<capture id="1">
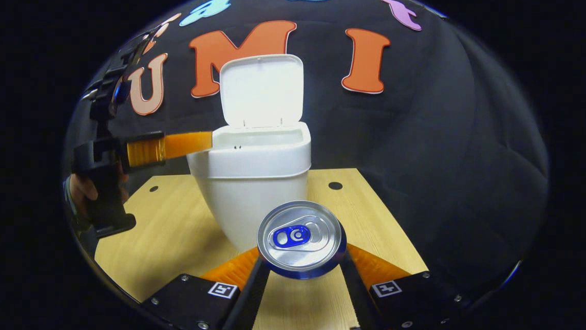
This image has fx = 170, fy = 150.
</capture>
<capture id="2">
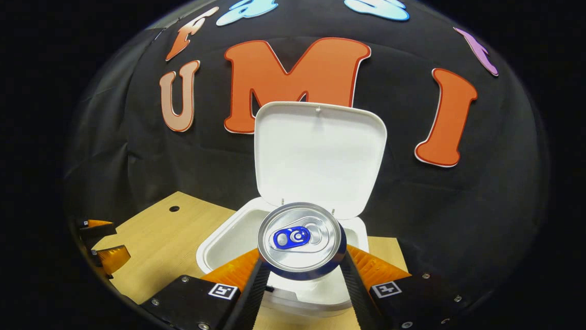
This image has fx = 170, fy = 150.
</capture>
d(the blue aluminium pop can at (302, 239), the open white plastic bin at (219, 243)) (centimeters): 13
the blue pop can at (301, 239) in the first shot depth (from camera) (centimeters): 10
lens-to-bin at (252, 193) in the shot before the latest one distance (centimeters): 23
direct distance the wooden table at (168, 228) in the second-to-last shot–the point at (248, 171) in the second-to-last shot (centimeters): 39
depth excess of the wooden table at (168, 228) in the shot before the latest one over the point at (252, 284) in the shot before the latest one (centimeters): 27
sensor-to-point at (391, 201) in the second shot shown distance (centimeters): 40
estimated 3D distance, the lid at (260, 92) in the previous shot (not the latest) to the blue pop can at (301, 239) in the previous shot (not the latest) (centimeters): 34
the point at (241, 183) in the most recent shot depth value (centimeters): 51
